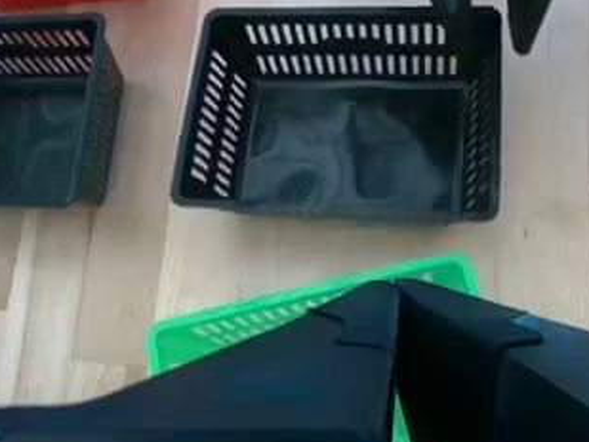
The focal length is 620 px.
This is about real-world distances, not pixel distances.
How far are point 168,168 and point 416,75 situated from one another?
0.152m

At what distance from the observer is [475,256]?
11.77 inches

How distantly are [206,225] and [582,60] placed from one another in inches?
8.62

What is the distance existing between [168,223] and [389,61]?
15.2cm

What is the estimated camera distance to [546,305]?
286 millimetres

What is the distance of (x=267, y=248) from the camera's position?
0.335 meters

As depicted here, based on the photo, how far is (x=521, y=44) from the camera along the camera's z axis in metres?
0.286

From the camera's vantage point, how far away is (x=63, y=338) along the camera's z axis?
0.341 m

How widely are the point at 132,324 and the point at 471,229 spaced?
185 mm

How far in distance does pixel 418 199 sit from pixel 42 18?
0.234 meters

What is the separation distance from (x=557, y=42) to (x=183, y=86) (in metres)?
0.218

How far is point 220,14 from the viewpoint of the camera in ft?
1.055

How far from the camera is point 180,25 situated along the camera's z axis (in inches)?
15.26

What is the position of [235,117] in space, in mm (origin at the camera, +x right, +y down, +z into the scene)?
(-33, -60, 354)

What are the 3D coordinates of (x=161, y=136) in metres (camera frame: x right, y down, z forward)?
(-0.080, -0.051, 0.376)

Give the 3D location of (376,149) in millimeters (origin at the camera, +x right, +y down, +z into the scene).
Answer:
(46, -40, 344)

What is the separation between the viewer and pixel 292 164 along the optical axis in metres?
0.357

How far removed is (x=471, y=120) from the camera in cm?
31.5
